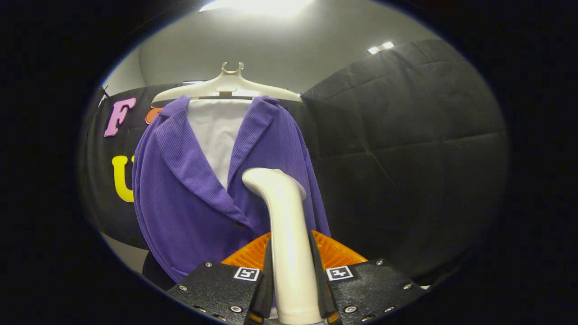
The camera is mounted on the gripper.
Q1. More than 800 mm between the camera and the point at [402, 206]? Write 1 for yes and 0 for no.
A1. 0

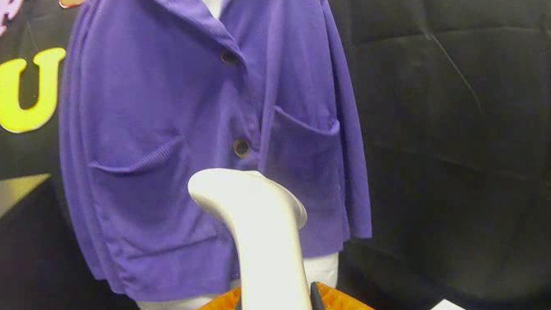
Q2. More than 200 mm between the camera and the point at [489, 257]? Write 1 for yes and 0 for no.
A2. 1

